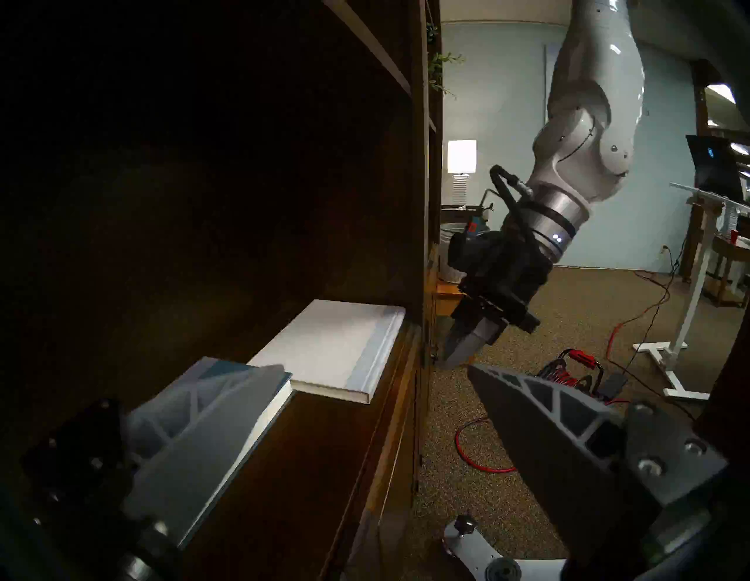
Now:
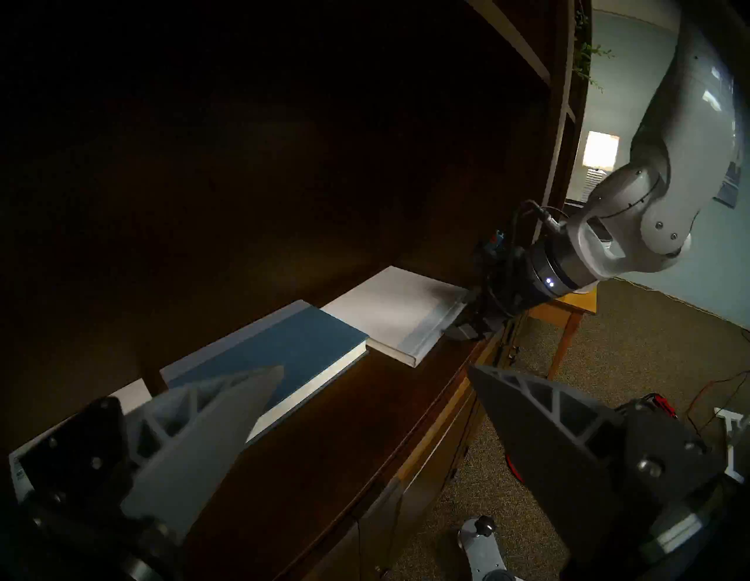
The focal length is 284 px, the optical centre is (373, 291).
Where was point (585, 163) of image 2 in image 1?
[450, 170]
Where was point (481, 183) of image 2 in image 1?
[365, 201]
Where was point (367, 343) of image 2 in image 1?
[294, 387]
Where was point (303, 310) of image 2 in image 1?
[211, 367]
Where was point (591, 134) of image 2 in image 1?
[450, 143]
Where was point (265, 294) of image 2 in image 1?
[165, 362]
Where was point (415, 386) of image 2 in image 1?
[355, 412]
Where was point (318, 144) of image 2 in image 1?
[193, 187]
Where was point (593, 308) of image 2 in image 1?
hidden
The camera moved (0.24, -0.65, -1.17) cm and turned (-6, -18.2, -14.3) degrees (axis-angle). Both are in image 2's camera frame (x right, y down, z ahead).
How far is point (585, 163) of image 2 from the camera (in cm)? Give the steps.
Match in image 1: (450, 170)
Lens distortion: too large to triangulate
Estimated depth ≈ 212.6 cm
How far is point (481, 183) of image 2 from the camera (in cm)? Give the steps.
Match in image 1: (365, 201)
Lens distortion: small
Without the rotation = (365, 201) rotated by (6, 18.2, 14.3) degrees = (488, 174)
Parallax in y = 174 - 183 = -9 px, too small to triangulate
Estimated depth ≈ 47.2 cm
